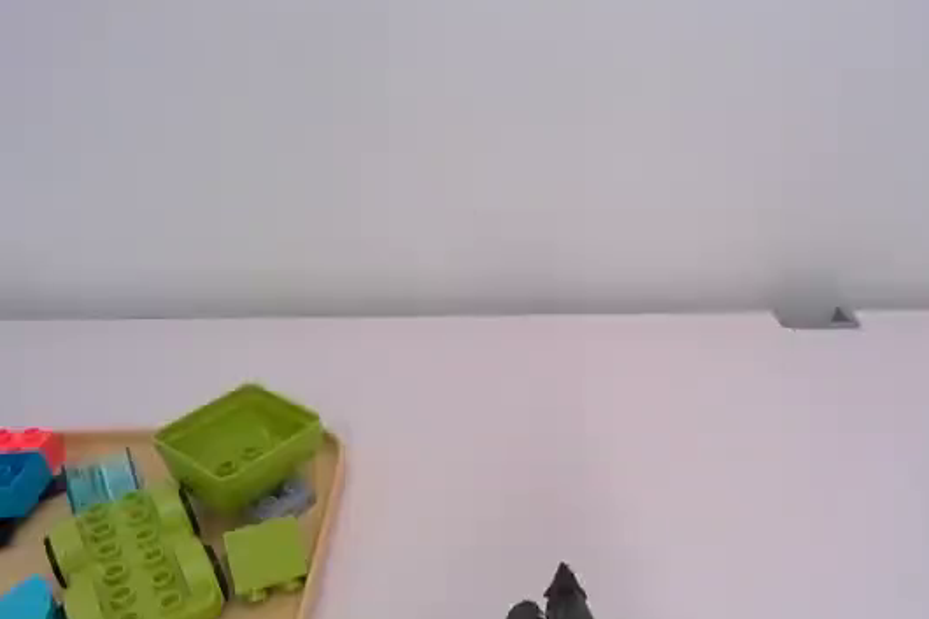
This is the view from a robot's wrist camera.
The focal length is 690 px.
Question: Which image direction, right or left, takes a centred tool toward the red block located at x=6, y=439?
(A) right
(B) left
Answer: B

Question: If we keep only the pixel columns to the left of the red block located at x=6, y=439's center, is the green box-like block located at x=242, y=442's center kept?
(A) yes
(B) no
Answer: B

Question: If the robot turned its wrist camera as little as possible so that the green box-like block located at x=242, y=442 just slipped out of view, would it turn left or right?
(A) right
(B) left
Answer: A

